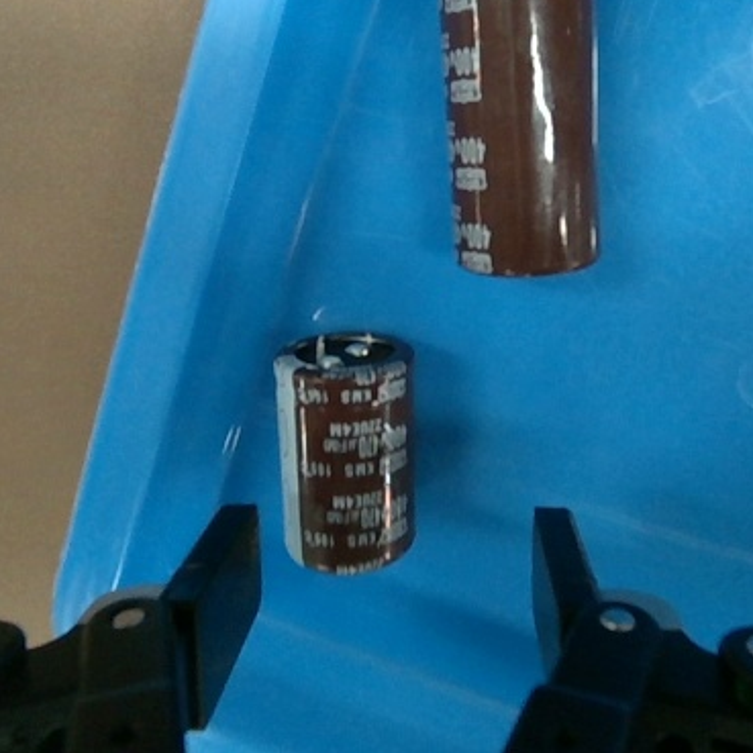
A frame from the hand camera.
**The short capacitor at (347, 449) less wide than 6 centimetres? Return a boolean.**
true

**distance the longer capacitor at (519, 107) and the short capacitor at (347, 449)**
around 7.7 centimetres

**How far does the short capacitor at (347, 449) extend at its longest?**
around 5.2 centimetres

**What is the distance between the camera and the short capacitor at (347, 449)?**
around 16.3 centimetres

